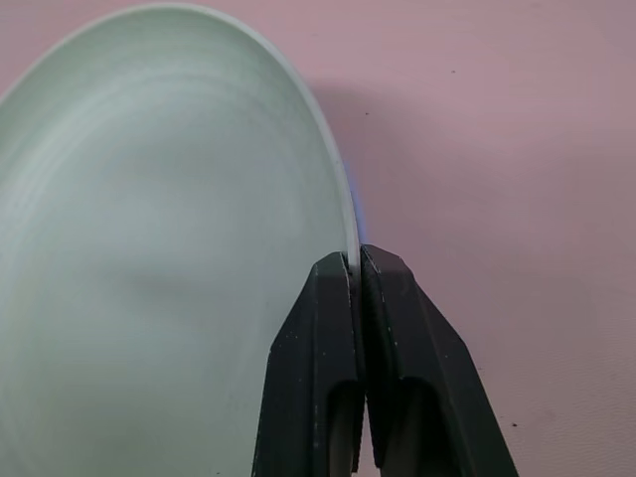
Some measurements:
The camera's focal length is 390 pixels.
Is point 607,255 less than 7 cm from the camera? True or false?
false
